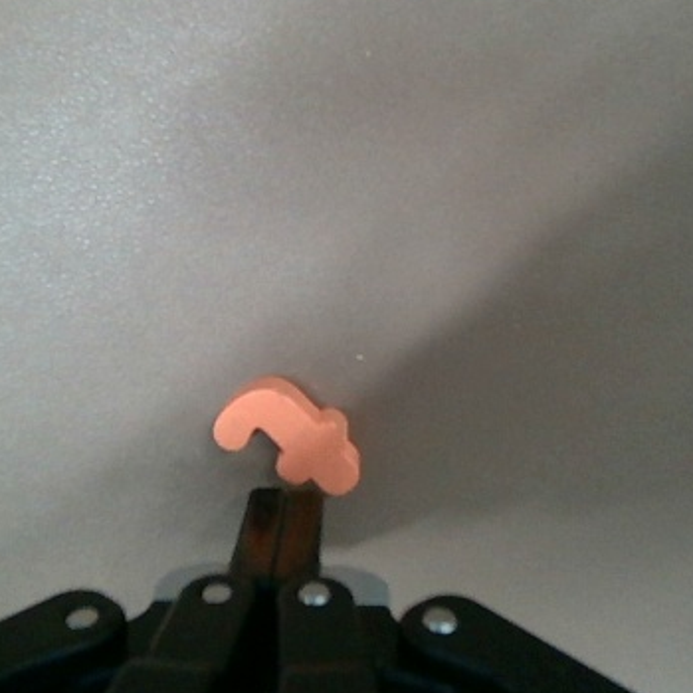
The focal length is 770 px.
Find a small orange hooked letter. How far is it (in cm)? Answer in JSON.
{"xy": [288, 440], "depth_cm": 15.6}
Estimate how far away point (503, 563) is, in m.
0.17
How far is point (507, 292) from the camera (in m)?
0.15
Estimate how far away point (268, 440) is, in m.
0.16
